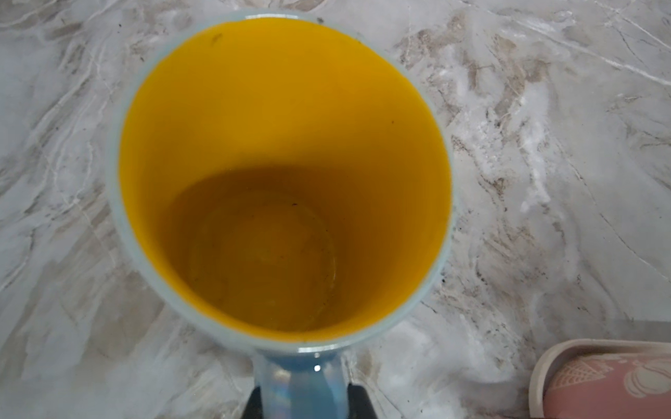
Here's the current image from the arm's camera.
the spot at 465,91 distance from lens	26.3 cm.
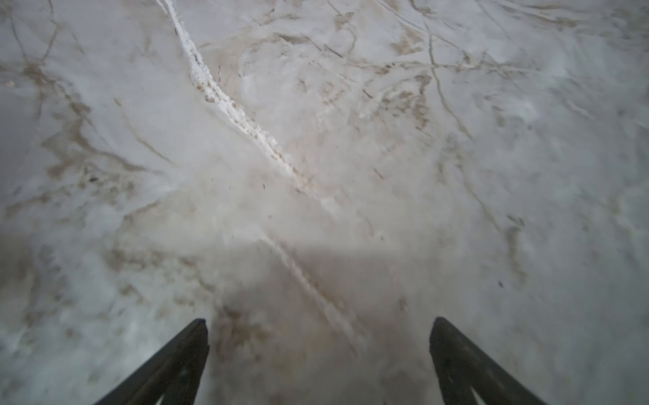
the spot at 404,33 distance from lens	17.1 cm.
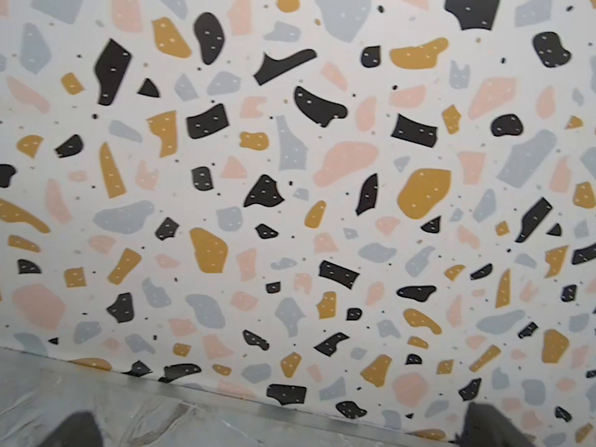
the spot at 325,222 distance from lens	51.7 cm.
